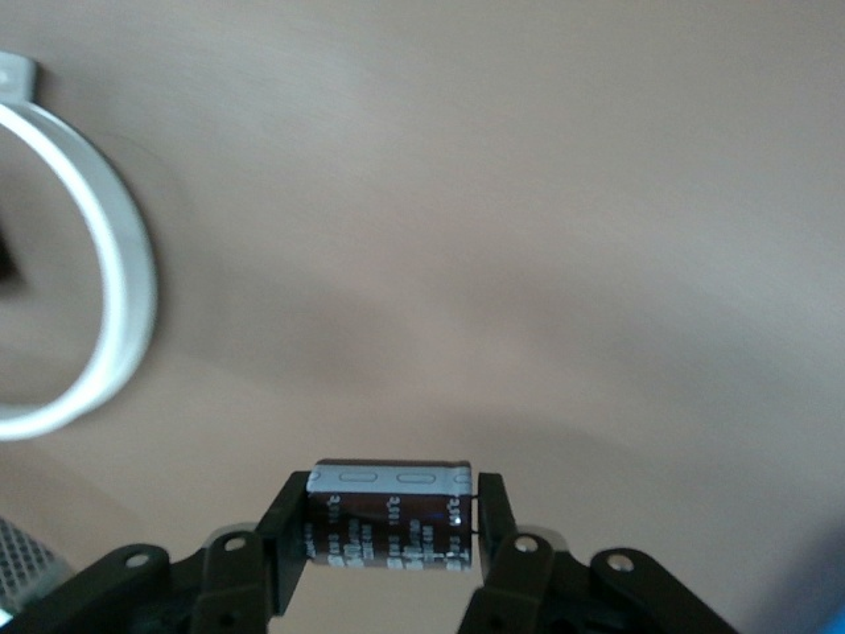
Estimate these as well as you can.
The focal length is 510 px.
Can you estimate how wide the capacitor actually is (cm)? Round it. Say it as you would aloud.
Answer: Three centimetres.
How long is the capacitor in actual size (cm)? Round it. Say it as you would aloud.
Answer: Five centimetres.
